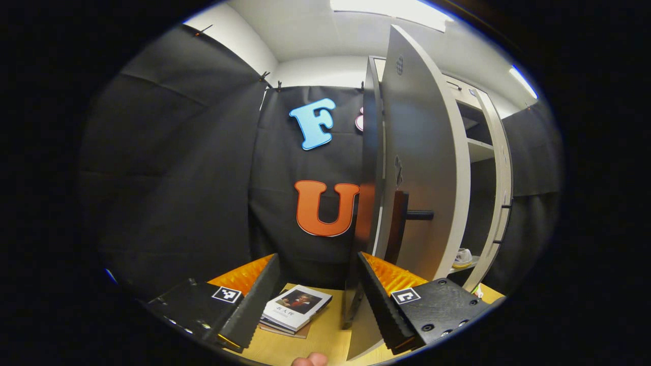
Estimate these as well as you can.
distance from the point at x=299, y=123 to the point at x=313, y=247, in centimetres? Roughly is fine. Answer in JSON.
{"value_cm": 77}
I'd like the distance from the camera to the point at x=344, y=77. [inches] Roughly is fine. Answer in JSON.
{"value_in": 37}
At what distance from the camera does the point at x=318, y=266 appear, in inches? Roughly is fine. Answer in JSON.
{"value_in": 30}
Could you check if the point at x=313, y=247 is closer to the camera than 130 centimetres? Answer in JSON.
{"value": true}
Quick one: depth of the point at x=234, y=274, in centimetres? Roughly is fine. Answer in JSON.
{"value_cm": 9}
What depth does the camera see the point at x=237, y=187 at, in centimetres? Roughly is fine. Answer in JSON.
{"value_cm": 71}
